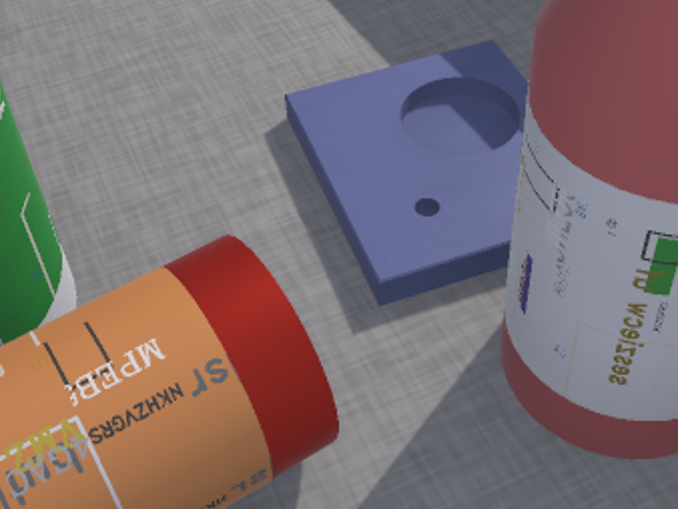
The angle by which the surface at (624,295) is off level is 90 deg.
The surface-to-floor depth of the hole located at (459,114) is 0.6 cm.
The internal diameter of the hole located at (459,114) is 3.3 cm.
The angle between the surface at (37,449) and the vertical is 64 deg.
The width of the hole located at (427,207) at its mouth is 0.6 cm.
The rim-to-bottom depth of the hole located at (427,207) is 0.4 cm.
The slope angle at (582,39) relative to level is 64 deg.
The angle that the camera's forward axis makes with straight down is 41 deg.
